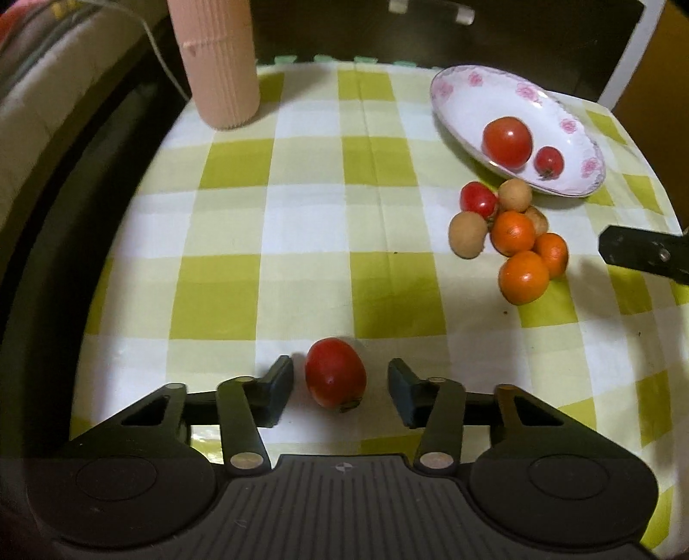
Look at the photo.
- Tell me how far into the scene the bowl located at (469, 86) sits, measured from the camera. Answer in inches. Leave out the unit.
= 10.6
- Distance from the spot at pixel (396, 306) to the red tomato located at (335, 371)? Answer in inches. Leave out the unit.
= 2.7
- Which has the larger depth value, the red tomato located at (335, 371) or the spot at pixel (396, 306)?
= spot at pixel (396, 306)
